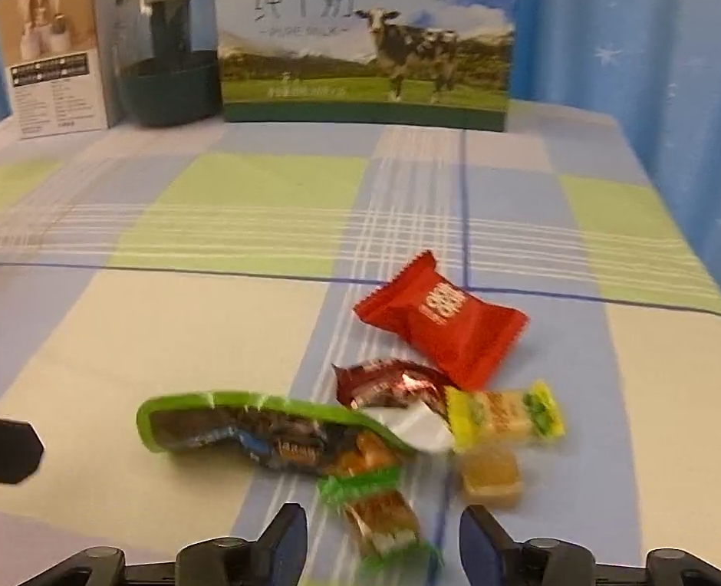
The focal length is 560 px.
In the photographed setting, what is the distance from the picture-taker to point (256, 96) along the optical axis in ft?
1.752

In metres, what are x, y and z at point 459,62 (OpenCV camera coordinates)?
(0.086, -0.212, 0.489)

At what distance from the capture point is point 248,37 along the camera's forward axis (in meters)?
0.505

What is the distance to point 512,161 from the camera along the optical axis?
0.454 meters

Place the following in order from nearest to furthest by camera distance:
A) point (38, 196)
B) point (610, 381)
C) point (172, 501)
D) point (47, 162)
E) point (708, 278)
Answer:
point (172, 501) < point (610, 381) < point (708, 278) < point (38, 196) < point (47, 162)

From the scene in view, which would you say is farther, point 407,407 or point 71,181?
point 71,181

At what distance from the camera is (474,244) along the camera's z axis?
34.3cm

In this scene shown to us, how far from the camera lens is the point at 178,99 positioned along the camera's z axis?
0.539 metres

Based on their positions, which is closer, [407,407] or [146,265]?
[407,407]

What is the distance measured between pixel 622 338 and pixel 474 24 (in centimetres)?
32.9

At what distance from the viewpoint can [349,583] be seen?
17.3cm

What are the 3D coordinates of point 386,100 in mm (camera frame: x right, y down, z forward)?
(23, -181, 519)

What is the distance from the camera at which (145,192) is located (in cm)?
42.1

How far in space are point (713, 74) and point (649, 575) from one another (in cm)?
66.7

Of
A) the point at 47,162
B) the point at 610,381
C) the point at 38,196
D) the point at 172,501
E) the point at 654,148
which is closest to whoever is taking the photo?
the point at 172,501

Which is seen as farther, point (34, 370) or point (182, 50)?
point (182, 50)

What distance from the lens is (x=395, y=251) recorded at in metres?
0.336

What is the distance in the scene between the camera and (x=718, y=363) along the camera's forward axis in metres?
0.256

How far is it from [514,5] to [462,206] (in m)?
0.219

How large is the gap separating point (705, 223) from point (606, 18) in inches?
11.42

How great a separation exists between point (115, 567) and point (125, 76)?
569 mm

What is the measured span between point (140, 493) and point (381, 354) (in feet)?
0.410

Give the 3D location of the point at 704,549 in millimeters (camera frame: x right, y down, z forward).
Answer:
(130, 92, 172)
